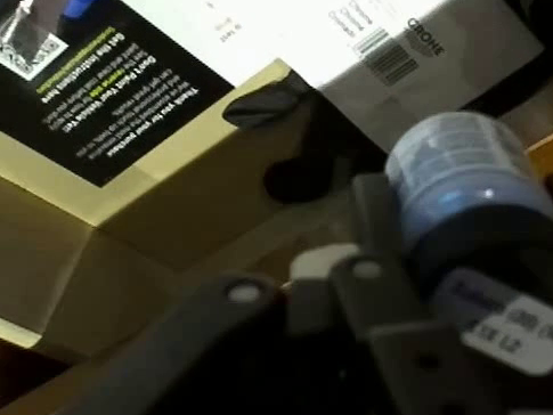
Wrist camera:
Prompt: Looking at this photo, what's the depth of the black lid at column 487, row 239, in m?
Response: 0.139 m.

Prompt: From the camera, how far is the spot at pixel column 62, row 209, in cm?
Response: 41.0 cm.

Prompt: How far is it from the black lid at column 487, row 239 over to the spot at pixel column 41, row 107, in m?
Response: 0.262 m.

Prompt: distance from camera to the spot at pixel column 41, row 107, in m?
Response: 0.358 m.

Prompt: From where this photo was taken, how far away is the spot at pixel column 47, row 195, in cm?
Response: 40.2 cm.

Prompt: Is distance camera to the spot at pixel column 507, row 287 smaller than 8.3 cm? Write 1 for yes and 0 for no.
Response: 0

